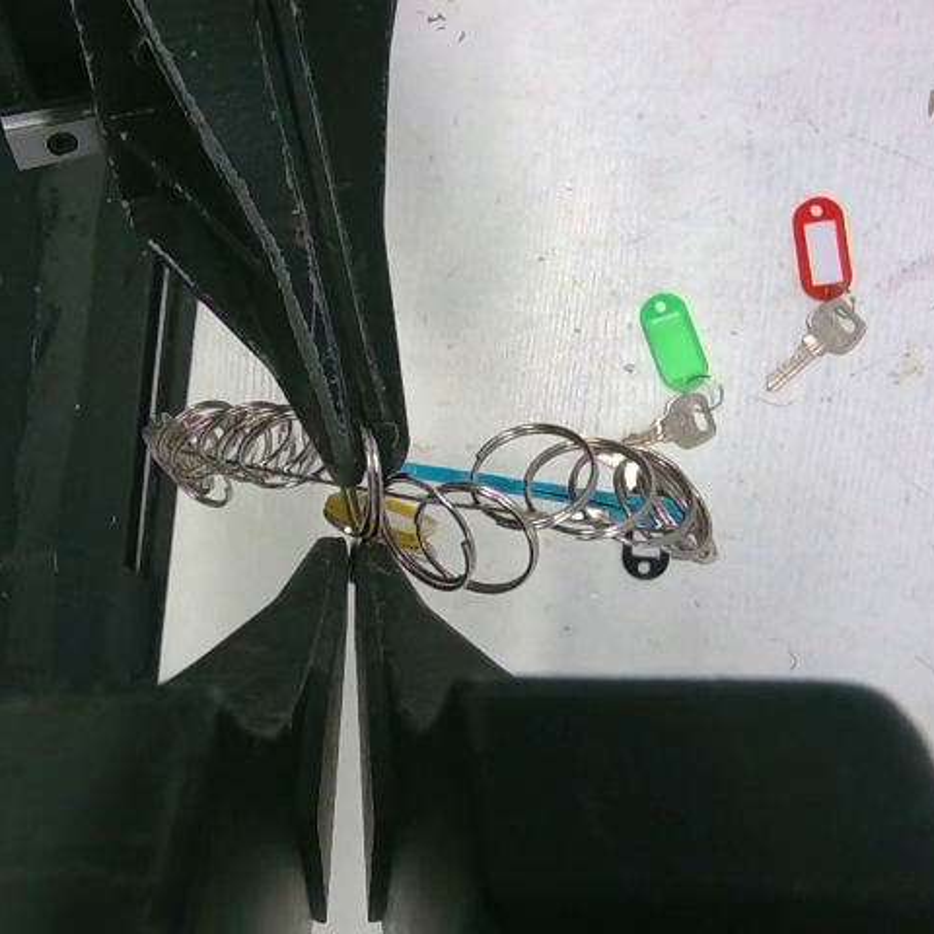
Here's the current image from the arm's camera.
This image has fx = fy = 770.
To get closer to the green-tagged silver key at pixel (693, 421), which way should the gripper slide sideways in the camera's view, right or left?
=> Right
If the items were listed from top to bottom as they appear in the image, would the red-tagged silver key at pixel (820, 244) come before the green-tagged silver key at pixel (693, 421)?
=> Yes
